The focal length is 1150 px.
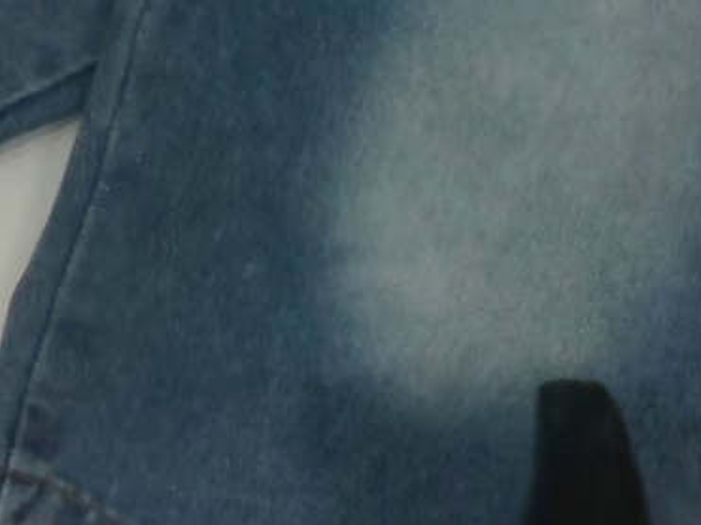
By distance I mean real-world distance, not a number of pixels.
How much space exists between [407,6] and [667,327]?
0.386 ft

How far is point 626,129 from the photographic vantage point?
0.33 meters

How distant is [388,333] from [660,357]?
0.249 ft

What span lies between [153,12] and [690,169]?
15.9 centimetres

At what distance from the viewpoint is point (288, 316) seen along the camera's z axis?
327mm

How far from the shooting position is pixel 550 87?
328 mm

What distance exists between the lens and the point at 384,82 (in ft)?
1.08

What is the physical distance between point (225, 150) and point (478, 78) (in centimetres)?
7.5

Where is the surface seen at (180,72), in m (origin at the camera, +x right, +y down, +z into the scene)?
(-0.048, -0.054, 0.330)

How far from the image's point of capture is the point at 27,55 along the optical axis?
1.116 ft

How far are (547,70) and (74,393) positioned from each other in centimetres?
16.1

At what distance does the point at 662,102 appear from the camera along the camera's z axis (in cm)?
32.7

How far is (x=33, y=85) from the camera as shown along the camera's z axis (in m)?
0.34

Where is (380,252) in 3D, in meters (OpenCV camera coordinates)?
(0.009, -0.003, 0.326)

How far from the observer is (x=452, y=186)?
326 millimetres

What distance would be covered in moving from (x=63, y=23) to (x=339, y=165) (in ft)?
0.30

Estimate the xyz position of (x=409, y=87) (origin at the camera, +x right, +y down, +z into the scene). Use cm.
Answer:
(1.7, -5.0, 32.9)

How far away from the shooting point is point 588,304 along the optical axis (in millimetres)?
322
